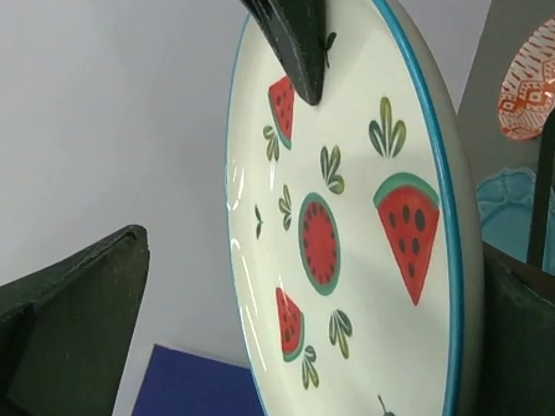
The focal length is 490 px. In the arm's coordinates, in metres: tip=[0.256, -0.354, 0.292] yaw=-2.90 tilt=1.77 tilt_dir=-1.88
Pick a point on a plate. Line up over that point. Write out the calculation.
Plate: at (354, 217)
Where the gripper would land: (372, 263)
Error right in the picture: about 0.007 m (as if seen from straight overhead; perspective puts the point's pixel left of the landing spot)
Error up in the picture: about 0.017 m
Picture right, in the arm's axes = (cos(yaw), sin(yaw)) = (cos(-2.90), sin(-2.90)) = (-0.971, -0.239)
Picture up, in the arm's axes = (-sin(yaw), cos(yaw)) = (0.239, -0.971)
Move = error right * picture right + error up * picture up = 0.007 * (-0.971, -0.239) + 0.017 * (0.239, -0.971) = (-0.003, -0.018) m
New position = tip + move = (0.256, -0.354) + (-0.003, -0.018) = (0.253, -0.372) m
Length of the move = sqrt((-0.003)^2 + (-0.018)^2) = 0.018 m
Lined up before moving (within 0.02 m)? 0.018 < 0.02, so yes
